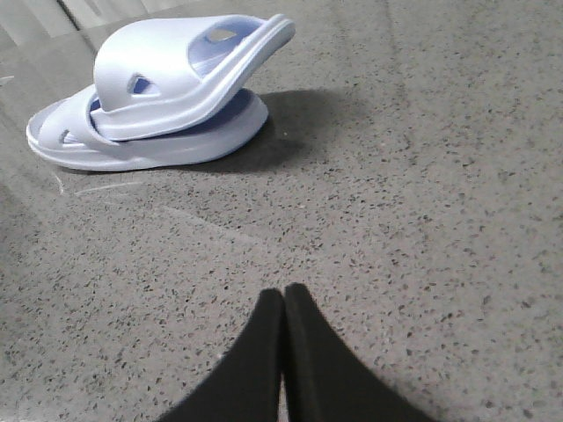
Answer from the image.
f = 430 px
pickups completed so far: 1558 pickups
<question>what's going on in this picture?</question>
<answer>a pair of pale slippers sits stacked on a speckled surface, with a dark pointed gripper poking in from the bottom edge.</answer>
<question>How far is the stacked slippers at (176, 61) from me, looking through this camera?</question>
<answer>About 0.250 m from the camera.</answer>
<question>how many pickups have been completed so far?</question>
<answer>1558 pickups</answer>
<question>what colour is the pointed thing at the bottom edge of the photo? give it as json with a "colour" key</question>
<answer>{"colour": "black"}</answer>
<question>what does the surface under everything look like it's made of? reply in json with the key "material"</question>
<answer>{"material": "speckled stone or terrazzo"}</answer>
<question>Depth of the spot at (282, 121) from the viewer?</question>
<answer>Its depth is about 0.330 m.</answer>
